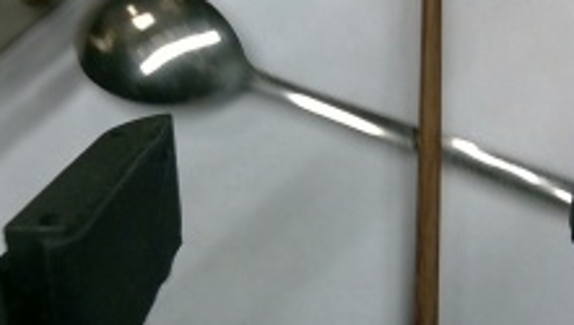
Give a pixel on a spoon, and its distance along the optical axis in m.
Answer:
(164, 45), 0.165 m

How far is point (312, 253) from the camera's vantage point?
0.544 ft

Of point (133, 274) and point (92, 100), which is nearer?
point (133, 274)

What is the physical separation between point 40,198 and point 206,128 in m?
0.096

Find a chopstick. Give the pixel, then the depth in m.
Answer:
(429, 105), 0.163 m

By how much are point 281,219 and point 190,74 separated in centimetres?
5.0

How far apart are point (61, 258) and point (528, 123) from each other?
14.3cm

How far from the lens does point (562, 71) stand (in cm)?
16.8

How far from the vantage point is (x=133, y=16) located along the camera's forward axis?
167mm

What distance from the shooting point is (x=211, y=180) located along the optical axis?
168mm

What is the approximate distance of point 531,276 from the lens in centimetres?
16.4

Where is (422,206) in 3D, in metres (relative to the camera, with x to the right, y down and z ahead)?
(0.040, 0.013, 0.164)

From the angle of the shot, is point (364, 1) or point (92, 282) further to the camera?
point (364, 1)

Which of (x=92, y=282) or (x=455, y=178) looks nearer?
(x=92, y=282)

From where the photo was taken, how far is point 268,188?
0.549 feet

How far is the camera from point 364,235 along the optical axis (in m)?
0.166

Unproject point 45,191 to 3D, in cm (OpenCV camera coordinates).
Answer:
(-3.1, 0.3, 7.6)

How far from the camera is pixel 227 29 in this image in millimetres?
167

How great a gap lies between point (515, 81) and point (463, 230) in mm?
48
